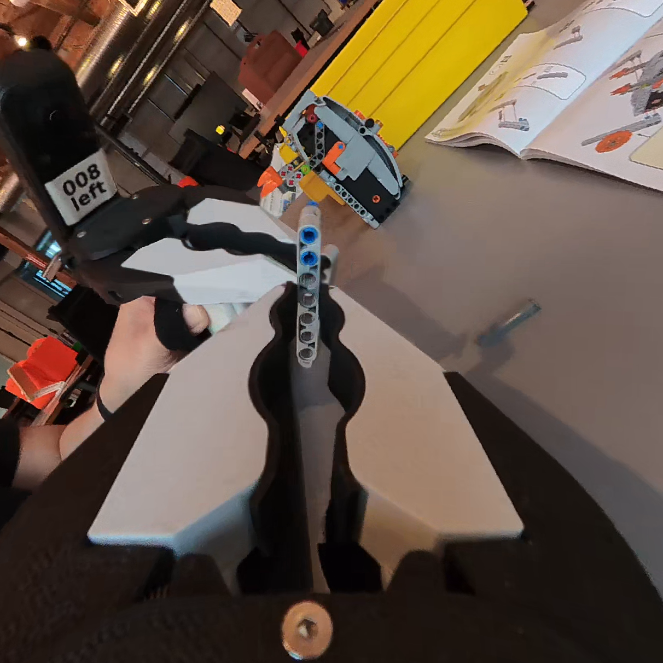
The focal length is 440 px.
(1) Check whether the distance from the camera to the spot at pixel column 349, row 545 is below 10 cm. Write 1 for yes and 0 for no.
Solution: 0
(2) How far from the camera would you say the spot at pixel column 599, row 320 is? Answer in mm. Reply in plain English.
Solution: The spot at pixel column 599, row 320 has a depth from the camera of 179 mm.
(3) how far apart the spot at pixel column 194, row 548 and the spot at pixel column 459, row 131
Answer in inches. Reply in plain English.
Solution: Going straight from the spot at pixel column 194, row 548 to the spot at pixel column 459, row 131 covers 15.0 in.
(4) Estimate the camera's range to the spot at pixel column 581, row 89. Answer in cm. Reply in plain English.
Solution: The z-distance from the camera to the spot at pixel column 581, row 89 is 28.1 cm.
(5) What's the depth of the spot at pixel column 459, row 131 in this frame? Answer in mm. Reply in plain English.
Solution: The z-distance from the camera to the spot at pixel column 459, row 131 is 365 mm.
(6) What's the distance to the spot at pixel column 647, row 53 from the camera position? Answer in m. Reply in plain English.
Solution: From the lens, the spot at pixel column 647, row 53 is about 0.243 m away.
